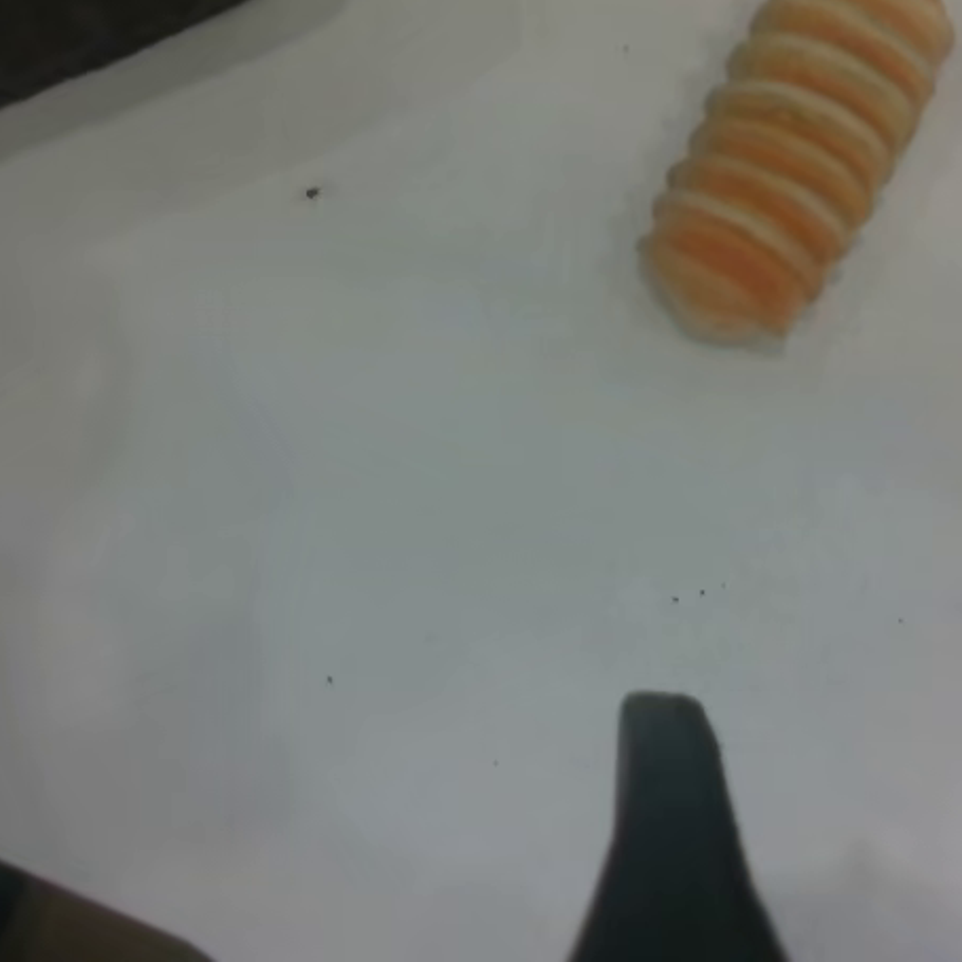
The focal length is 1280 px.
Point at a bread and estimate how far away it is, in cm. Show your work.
Position in the image: (800, 142)
Endpoints: (714, 93), (881, 186)
Apparent size = √((881 − 714)² + (186 − 93)²) = 191 px
Physical size ≈ 6.1 cm
Depth = focal length × physical size / apparent size = 1280 × 6.1 / 191 = 40.9 cm
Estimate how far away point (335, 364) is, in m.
0.441
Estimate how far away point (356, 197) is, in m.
0.460
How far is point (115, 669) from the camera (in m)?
0.414
